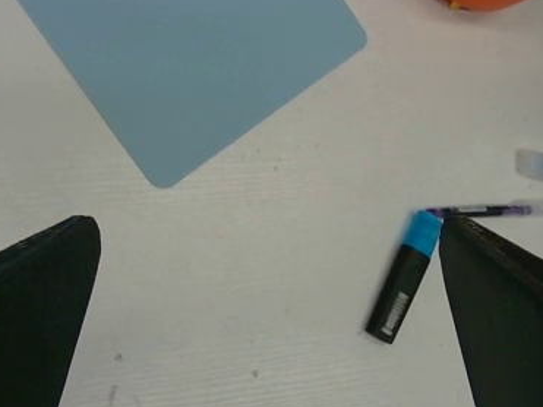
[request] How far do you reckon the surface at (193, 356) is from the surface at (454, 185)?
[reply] 25.6 cm.
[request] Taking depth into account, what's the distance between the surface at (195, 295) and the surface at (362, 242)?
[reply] 13.5 cm.
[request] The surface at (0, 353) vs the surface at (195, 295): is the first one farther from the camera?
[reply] No.
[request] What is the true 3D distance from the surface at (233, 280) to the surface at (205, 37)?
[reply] 17.4 cm.
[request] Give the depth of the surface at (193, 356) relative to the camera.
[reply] 38.4 cm.
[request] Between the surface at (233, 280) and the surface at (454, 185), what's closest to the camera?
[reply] The surface at (233, 280).
